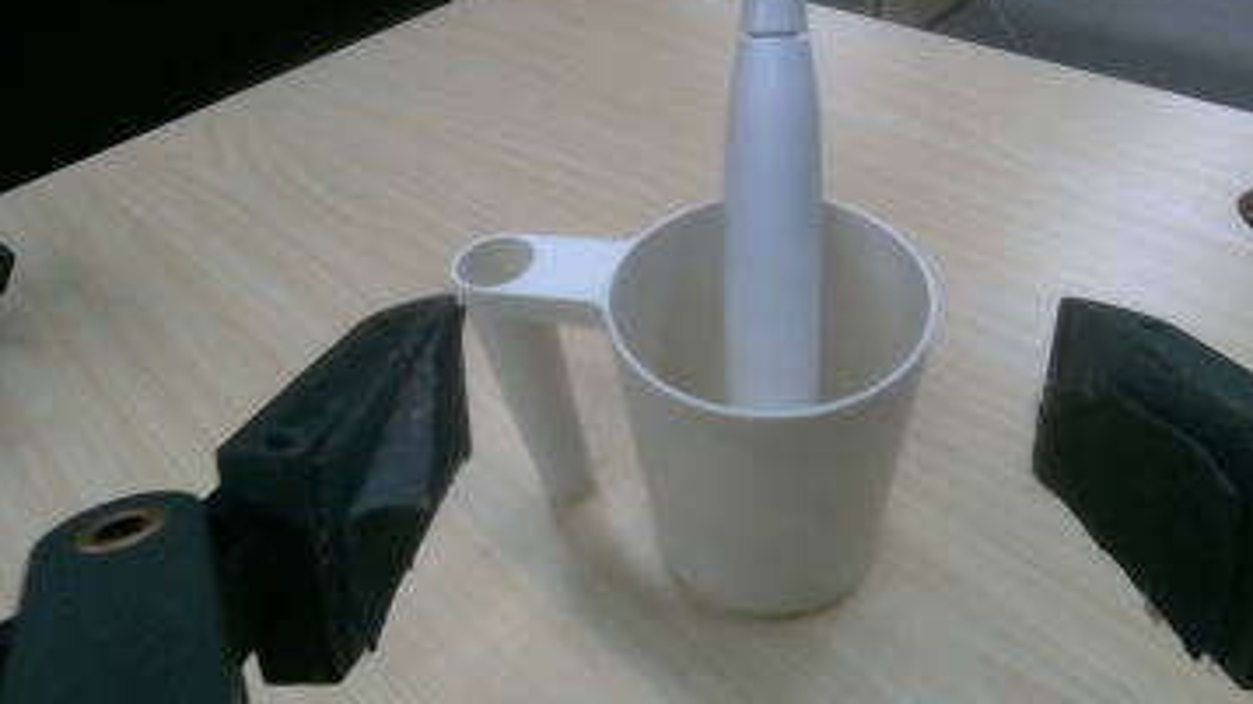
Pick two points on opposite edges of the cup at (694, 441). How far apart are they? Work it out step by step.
Actual size ~ 10.7 cm
Opposite edges: (694, 208), (694, 590)
Apparent size = 590 - 208 = 382 px
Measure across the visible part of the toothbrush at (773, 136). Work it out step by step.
Actual size ~ 2.2 cm
Opposite edges: (726, 136), (820, 136)
Apparent size = 820 - 726 = 94 px
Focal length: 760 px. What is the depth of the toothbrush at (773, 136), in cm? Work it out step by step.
Depth = focal length * actual size / apparent size = 760 * 2.2 / 94 = 17.8 cm
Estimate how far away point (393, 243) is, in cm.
36.0
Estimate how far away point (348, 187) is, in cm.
39.9
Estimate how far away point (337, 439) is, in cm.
6.7
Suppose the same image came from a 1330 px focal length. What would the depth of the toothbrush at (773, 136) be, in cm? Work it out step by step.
Depth = focal length * actual size / apparent size = 1330 * 2.2 / 94 = 31.1 cm
